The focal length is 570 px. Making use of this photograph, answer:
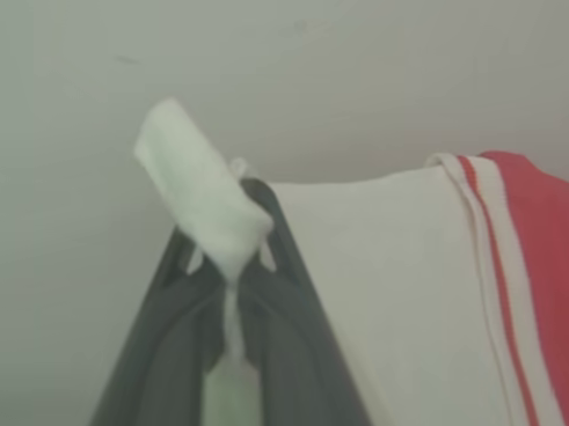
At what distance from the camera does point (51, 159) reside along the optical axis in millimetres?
290

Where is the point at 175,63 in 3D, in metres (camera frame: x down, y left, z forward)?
(-0.070, 0.051, 0.258)

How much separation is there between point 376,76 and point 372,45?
15 millimetres

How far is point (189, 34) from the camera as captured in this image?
0.25 metres

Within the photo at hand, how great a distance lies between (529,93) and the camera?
0.26 meters

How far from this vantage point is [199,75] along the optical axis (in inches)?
10.30

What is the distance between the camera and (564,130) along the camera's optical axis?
0.901 ft

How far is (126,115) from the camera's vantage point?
27.4 cm

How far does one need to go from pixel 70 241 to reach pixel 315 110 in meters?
0.16

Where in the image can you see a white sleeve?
[394, 316]

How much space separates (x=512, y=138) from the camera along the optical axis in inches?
10.92

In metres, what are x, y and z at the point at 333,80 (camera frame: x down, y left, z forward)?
(-0.062, -0.022, 0.262)

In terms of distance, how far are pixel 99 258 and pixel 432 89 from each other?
0.20m

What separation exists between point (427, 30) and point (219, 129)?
10.7cm

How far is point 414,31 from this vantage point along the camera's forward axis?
248 millimetres
